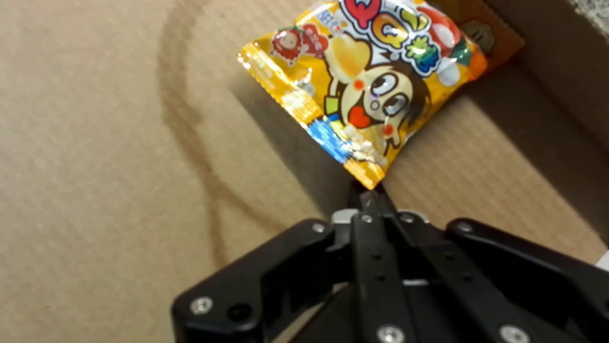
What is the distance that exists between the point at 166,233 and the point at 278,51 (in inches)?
3.95

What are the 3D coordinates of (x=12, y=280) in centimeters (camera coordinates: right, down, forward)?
(-13.6, 5.0, 16.2)

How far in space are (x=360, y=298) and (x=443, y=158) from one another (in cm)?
12.2

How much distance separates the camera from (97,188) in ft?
0.554

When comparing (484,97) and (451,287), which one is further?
(484,97)

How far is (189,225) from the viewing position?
169mm

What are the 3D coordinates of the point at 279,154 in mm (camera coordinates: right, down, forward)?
(-14, -9, 176)

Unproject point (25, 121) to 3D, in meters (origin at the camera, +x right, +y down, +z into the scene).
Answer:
(-0.137, -0.025, 0.171)

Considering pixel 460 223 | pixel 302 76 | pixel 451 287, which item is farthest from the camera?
pixel 302 76

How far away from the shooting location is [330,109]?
0.158 meters

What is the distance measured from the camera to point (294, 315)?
0.112m

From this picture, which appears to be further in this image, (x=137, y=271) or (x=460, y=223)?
(x=137, y=271)

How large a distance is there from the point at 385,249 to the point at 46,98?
17.7cm

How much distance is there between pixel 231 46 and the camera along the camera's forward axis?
0.181 meters

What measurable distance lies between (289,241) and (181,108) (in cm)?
10.1

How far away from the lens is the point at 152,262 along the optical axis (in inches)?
6.53

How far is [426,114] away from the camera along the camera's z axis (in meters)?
0.167

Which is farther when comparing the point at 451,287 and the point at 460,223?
the point at 460,223

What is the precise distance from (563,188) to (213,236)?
0.596 feet

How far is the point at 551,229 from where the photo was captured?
180 mm

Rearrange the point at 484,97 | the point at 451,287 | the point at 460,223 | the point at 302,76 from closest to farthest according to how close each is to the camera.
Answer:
1. the point at 451,287
2. the point at 460,223
3. the point at 302,76
4. the point at 484,97

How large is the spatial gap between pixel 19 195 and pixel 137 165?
56 mm

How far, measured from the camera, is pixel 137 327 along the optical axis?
16.2 cm
